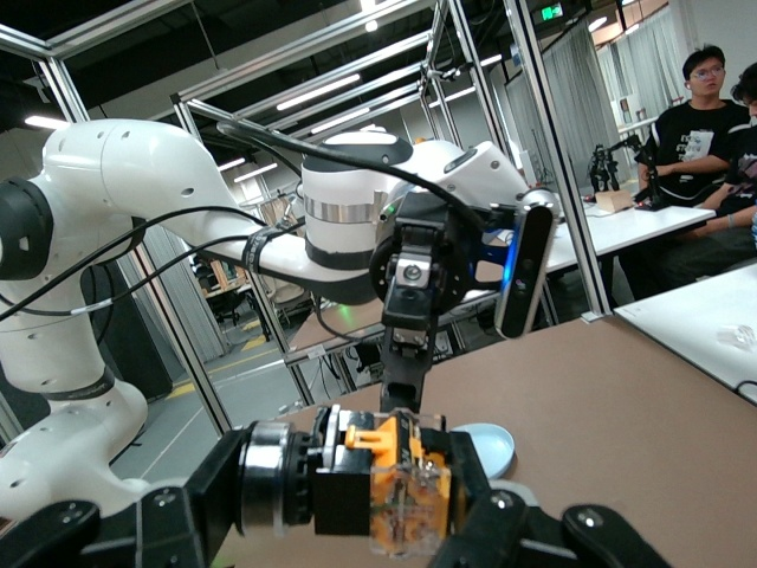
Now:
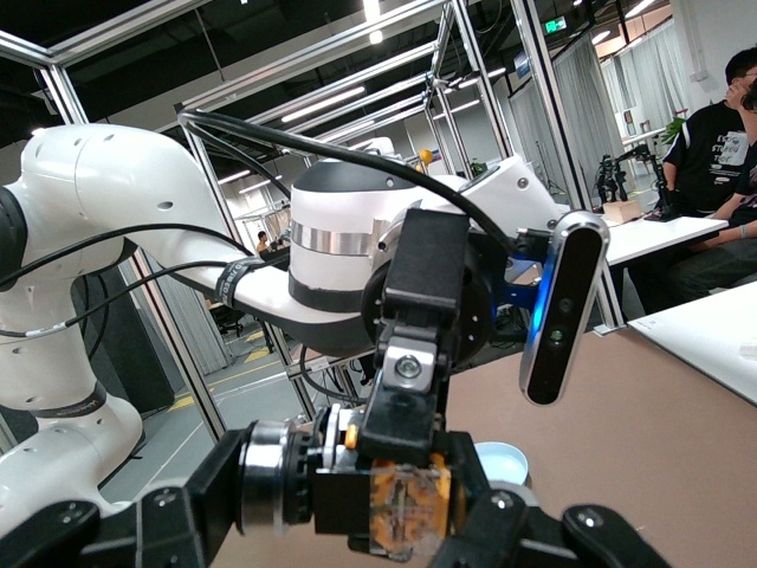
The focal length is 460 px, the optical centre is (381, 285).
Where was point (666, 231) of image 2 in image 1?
[655, 220]
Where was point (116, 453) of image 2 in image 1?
[124, 433]
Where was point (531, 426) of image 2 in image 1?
[519, 408]
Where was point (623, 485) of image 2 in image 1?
[602, 462]
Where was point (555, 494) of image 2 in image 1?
[540, 472]
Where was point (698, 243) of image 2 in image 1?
[686, 232]
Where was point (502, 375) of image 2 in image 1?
[492, 361]
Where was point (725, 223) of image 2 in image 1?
[712, 212]
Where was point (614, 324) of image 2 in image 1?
[601, 311]
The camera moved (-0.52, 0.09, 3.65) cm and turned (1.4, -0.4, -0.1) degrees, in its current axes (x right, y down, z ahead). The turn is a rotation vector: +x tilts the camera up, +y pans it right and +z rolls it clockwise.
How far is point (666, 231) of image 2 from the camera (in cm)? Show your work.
In image 1: (655, 220)
Lens distortion: small
Corrected for the turn = (655, 220) rotated by (-1.4, 0.4, 0.1) degrees = (659, 232)
Disparity in x = 659 - 666 = -7 px, too small to triangulate
Estimated depth ≈ 212.8 cm
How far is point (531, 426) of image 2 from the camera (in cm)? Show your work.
In image 1: (519, 408)
Lens distortion: small
Corrected for the turn = (519, 408) rotated by (-1.4, 0.4, 0.1) degrees = (523, 421)
Disparity in x = 523 - 531 = -8 px, too small to triangulate
Estimated depth ≈ 92.7 cm
